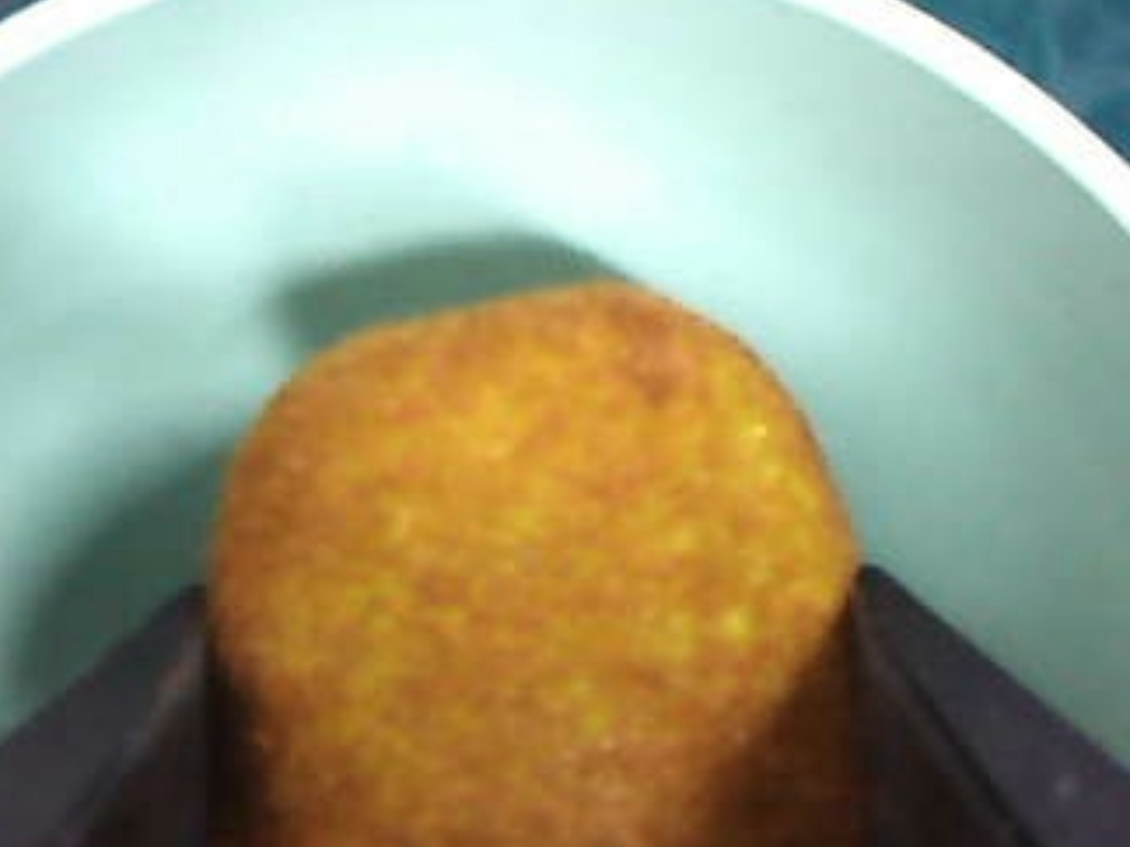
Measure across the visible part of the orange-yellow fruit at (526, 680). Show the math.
True size ~ 4.3 cm
Opposite edges: (218, 680), (851, 680)
Apparent size = 851 - 218 = 633 px
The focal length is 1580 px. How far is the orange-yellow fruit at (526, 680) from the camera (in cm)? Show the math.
Depth = focal length * true size / apparent size = 1580 * 4.3 / 633 = 10.7 cm
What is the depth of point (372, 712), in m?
0.102
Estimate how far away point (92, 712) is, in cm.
10.0
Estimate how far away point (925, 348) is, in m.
0.131
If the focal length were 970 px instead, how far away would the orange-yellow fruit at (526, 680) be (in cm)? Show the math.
Depth = focal length * true size / apparent size = 970 * 4.3 / 633 = 6.6 cm
